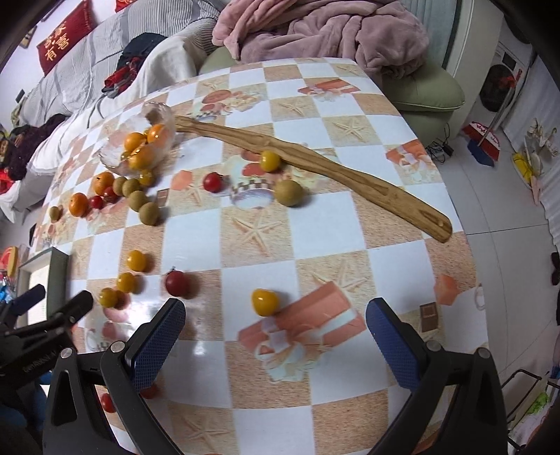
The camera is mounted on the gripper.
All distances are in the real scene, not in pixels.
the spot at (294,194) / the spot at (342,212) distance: 50 millimeters
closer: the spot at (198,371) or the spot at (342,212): the spot at (198,371)
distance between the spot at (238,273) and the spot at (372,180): 160 millimeters
